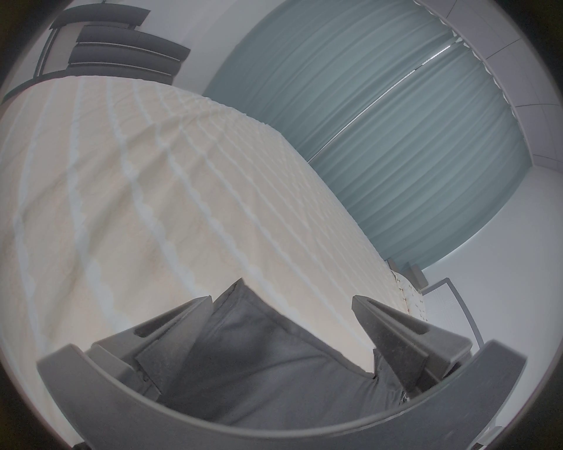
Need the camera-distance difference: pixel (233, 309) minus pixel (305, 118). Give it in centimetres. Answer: -106.0
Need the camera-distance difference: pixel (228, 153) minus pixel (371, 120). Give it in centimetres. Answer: -66.0
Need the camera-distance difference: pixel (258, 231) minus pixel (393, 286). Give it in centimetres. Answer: -56.7
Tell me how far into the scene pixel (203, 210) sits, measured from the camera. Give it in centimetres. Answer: 20.3
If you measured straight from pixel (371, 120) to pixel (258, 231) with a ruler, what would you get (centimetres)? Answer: 141.4
